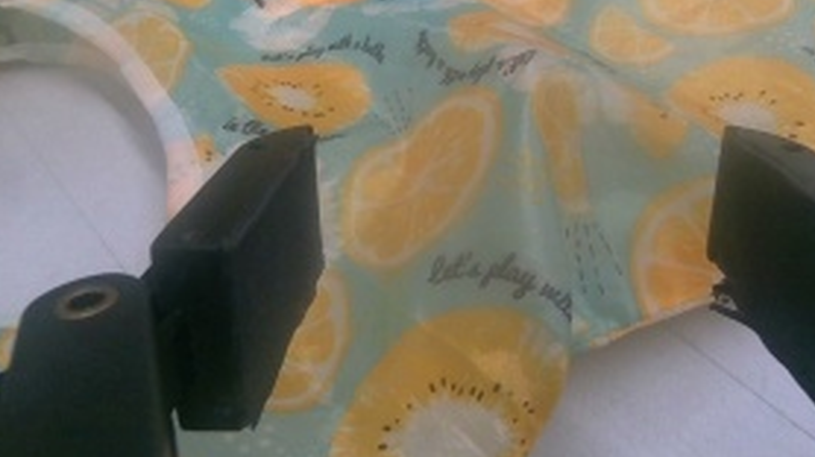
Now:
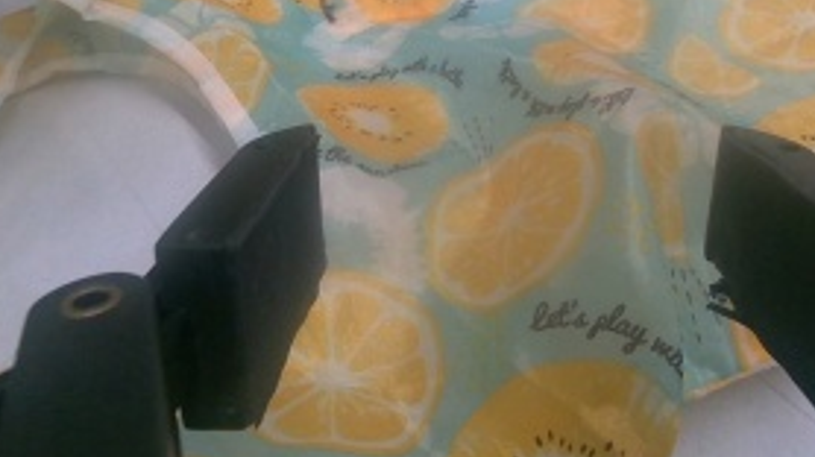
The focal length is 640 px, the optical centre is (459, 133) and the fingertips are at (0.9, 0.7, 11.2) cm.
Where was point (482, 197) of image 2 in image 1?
[398, 166]
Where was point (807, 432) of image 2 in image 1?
[715, 378]
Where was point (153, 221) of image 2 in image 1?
[77, 207]
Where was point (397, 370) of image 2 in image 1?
[306, 332]
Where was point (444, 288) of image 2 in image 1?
[357, 253]
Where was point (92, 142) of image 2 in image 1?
[13, 131]
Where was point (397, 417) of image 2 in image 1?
[303, 376]
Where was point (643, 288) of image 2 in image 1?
[534, 236]
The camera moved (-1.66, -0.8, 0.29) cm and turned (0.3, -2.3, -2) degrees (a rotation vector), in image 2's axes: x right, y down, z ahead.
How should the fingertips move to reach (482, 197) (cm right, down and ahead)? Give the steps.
Match in image 1: (398, 166)
Lens distortion: small
Without the rotation = (398, 166) rotated by (-0.3, 2.3, 2) degrees = (423, 168)
Disparity in x = 423 - 482 = -59 px
Pixels from centre = 423 - 459 = -36 px
Depth = (focal length * move right - pixels from centre * move ahead) / disparity = (640 * (-1.66) - (-36) * 0.29) / (-59) = (-1062.4 - (-10.44)) / (-59) = -1051.96 / (-59) = 17.8 cm
Right of the camera = (x - centre x) * depth / focal length = (482 - 459) * 17.8 / 640 = 0.6 cm
Down from the camera = (y - centre y) * depth / focal length = (197 - 133) * 17.8 / 640 = 1.8 cm
From the fingertips = (right, down, depth) - fingertips = (0.6, 1.8, 17.8) - (0.9, 0.7, 11.2) = (-0.3, 1.1, 6.6) cm
Between the fingers? no
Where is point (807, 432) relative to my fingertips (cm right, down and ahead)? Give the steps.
Match in image 1: (715, 378)
Lens distortion: small
Without the rotation = (715, 378) rotated by (-0.3, 2.3, 2) degrees = (737, 395)
Disparity in x = 737 - 807 = -70 px
Pixels from centre = 737 - 459 = 278 px
Depth = (focal length * move right - pixels from centre * move ahead) / disparity = (640 * (-1.66) - 278 * 0.29) / (-70) = (-1062.4 - 80.62) / (-70) = -1143.02 / (-70) = 16.3 cm
Right of the camera ~ 9.0 cm
Down from the camera ~ 7.7 cm
From the fingertips = (right, down, depth) - fingertips = (9.0, 7.7, 16.3) - (0.9, 0.7, 11.2) = (8.1, 7.0, 5.1) cm
Between the fingers? no
